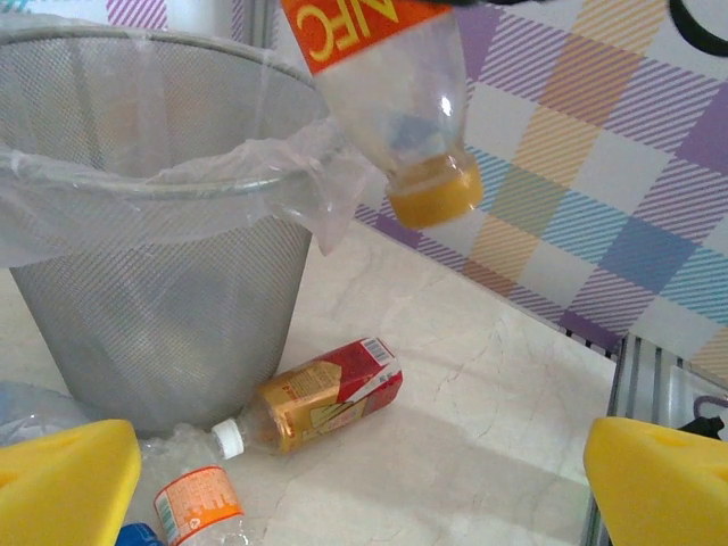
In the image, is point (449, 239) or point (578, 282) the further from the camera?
point (449, 239)

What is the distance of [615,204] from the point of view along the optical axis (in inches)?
23.54

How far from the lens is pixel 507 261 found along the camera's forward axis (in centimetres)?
71.8

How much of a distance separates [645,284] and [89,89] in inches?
27.70

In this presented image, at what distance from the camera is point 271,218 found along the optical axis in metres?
0.284

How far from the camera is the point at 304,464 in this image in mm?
412

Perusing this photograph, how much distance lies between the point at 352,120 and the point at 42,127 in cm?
31.4

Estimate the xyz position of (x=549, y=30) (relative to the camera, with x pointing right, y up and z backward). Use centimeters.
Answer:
(23.8, 30.2, -54.7)

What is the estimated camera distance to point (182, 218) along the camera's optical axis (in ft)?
0.766

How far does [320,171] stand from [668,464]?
22.9 centimetres

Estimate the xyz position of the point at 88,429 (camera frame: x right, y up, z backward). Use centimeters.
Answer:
(-5.1, -2.9, -8.3)

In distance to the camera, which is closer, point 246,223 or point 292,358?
point 246,223

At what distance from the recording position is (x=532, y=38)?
0.561m

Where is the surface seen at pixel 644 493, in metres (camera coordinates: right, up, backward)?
(0.049, -0.037, -0.076)

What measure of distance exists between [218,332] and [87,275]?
0.098m

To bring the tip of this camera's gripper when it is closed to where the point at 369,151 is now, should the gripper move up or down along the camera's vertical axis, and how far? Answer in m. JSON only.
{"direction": "up", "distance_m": 0.084}

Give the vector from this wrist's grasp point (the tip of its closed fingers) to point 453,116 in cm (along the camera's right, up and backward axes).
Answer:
(3.5, 9.4, -7.4)

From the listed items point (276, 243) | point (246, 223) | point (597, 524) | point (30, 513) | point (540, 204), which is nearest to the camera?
point (30, 513)

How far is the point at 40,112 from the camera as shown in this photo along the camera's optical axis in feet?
1.137

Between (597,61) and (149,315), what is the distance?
57.0 cm

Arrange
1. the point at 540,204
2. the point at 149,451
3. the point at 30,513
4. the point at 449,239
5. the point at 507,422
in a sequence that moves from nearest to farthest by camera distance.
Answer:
the point at 30,513 → the point at 149,451 → the point at 507,422 → the point at 540,204 → the point at 449,239

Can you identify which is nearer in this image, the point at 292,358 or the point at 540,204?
the point at 292,358

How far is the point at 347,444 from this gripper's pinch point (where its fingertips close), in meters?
0.367

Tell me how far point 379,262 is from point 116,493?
1.956 ft

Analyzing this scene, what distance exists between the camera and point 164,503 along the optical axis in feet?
1.043

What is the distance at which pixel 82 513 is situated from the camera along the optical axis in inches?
2.97

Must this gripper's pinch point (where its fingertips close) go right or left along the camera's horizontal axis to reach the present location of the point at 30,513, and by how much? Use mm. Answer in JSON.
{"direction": "left", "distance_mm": 48}
